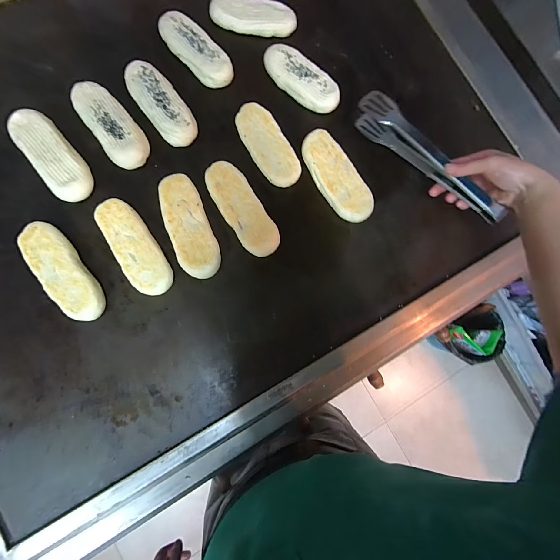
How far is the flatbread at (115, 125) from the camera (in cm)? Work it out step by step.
Endpoints: (79, 82), (142, 166)
Real span ~ 16.2 cm
Span in pixels = sqrt((142 - 79)**2 + (166 - 82)**2) = 105 px
Focal length ~ 300 px
Depth = focal length * real span / span in pixels = 300 * 16.2 / 105 = 46.3 cm
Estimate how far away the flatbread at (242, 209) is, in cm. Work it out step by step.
Endpoints: (212, 163), (271, 254)
Real span ~ 16.7 cm
Span in pixels = sqrt((271 - 212)**2 + (254 - 163)**2) = 108 px
Depth = focal length * real span / span in pixels = 300 * 16.7 / 108 = 46.4 cm
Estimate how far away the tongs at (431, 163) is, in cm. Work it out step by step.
Endpoints: (361, 97), (493, 223)
Real span ~ 28.8 cm
Span in pixels = sqrt((493 - 361)**2 + (223 - 97)**2) = 182 px
Depth = focal length * real span / span in pixels = 300 * 28.8 / 182 = 47.5 cm
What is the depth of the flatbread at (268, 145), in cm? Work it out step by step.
Endpoints: (243, 104), (293, 185)
Real span ~ 15.4 cm
Span in pixels = sqrt((293 - 243)**2 + (185 - 104)**2) = 95 px
Depth = focal length * real span / span in pixels = 300 * 15.4 / 95 = 48.6 cm
